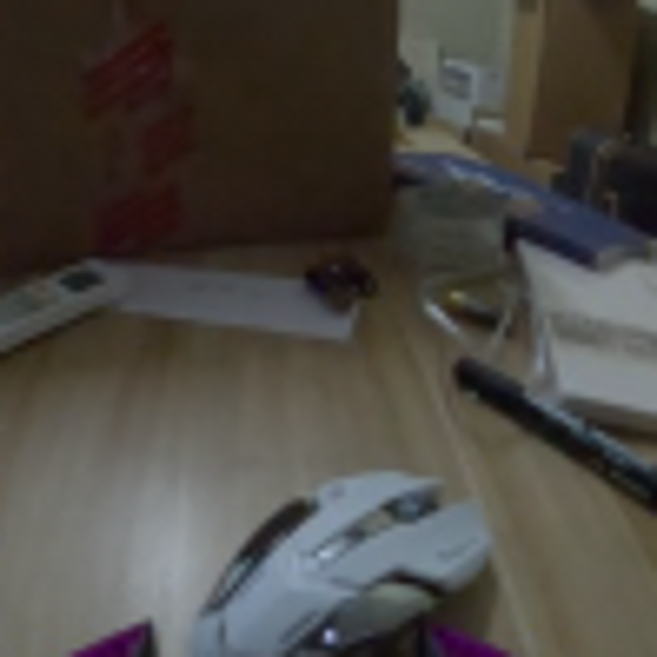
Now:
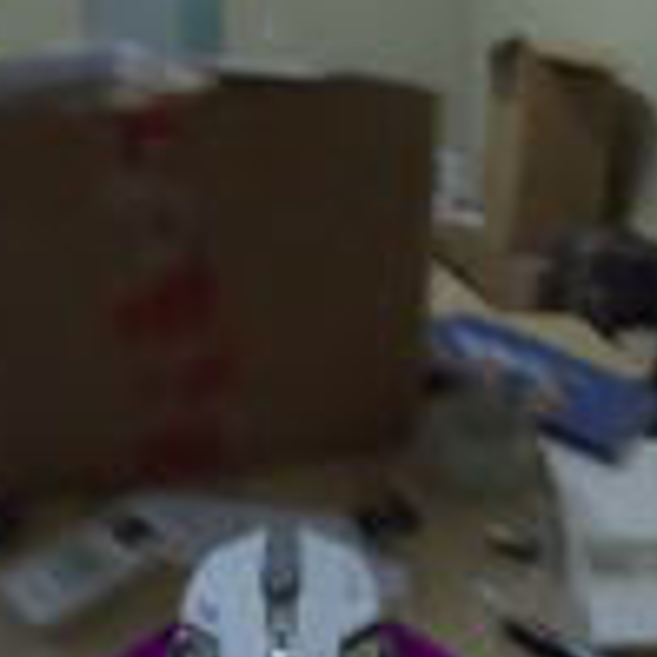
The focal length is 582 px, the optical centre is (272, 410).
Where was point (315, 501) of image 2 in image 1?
[271, 268]
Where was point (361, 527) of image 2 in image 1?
[312, 283]
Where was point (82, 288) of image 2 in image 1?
[56, 56]
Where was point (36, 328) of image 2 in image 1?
[11, 94]
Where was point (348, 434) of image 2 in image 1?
[313, 216]
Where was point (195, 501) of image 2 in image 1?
[152, 267]
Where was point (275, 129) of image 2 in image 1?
out of view
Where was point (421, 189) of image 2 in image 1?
out of view
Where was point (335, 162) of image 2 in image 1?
out of view
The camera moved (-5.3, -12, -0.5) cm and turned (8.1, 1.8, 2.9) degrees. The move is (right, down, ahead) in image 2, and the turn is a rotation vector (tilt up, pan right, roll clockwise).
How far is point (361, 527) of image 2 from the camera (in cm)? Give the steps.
Match in image 1: (312, 283)
Lens distortion: small
With the camera's turn undone = (312, 283) rotated by (-8.1, -1.8, -2.9) degrees = (289, 366)
Shift in y = 366 - 527 = -161 px
Pixels from centre = 366 - 410 = -44 px
Depth = (focal length · move down - pixels from centre · move ahead) / shift = (582 · (-12) - (-44) · (-0.5)) / (-161) = (-6984 - 22) / (-161) = -7006 / (-161) = 43.5 cm
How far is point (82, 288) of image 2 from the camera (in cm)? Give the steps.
Match in image 1: (56, 56)
Lens distortion: too large to triangulate
Depth by eye ≈ 38.7 cm
